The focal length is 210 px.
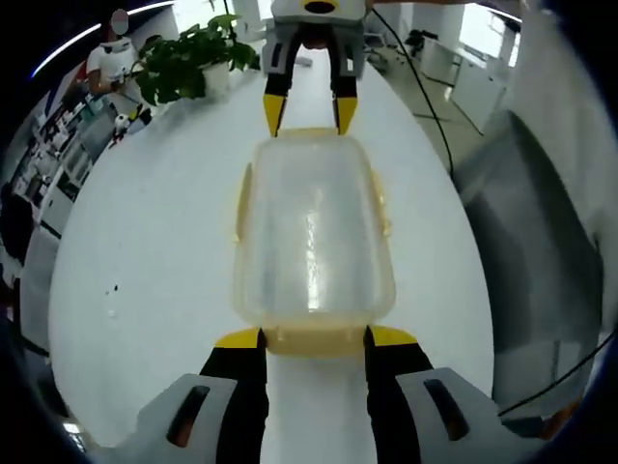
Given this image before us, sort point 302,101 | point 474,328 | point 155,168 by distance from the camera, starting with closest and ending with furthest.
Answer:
point 474,328, point 155,168, point 302,101

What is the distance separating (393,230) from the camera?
0.251 m

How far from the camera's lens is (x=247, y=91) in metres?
0.469

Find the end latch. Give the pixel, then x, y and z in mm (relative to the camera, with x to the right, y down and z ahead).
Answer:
(314, 343), at (0, 65, 108)

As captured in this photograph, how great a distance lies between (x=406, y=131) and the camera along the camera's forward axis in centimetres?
34.9

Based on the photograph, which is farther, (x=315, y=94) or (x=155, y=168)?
(x=315, y=94)

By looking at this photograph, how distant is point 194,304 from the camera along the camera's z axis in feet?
0.704

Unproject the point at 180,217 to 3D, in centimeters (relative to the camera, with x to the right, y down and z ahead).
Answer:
(-21.5, -2.5, 27.6)

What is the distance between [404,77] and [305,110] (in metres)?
3.007

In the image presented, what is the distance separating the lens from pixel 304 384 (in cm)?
17.3

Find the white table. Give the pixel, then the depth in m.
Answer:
(145, 251), 0.250 m

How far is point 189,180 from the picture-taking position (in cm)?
31.2

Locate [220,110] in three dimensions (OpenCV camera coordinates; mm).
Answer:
(-244, -318, 425)

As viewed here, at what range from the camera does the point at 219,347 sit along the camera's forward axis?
77 millimetres

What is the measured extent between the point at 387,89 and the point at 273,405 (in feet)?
2.316

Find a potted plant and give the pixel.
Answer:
[188,63]

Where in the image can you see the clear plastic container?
(314, 232)

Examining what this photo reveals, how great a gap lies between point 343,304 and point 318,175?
0.140m

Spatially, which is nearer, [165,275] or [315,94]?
[165,275]

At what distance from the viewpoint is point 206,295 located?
22.1cm

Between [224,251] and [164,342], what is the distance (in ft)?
0.522
